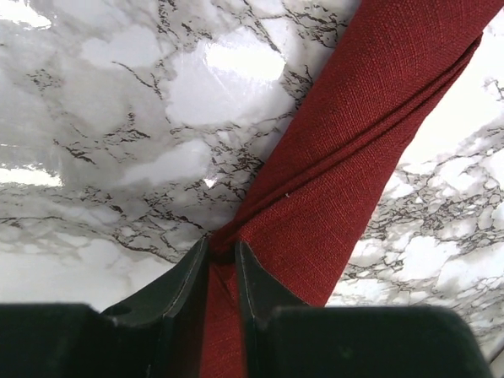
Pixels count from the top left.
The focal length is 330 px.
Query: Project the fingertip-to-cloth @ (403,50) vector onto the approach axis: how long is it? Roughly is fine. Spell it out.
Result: two inches
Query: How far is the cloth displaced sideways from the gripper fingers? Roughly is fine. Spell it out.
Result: right: three inches
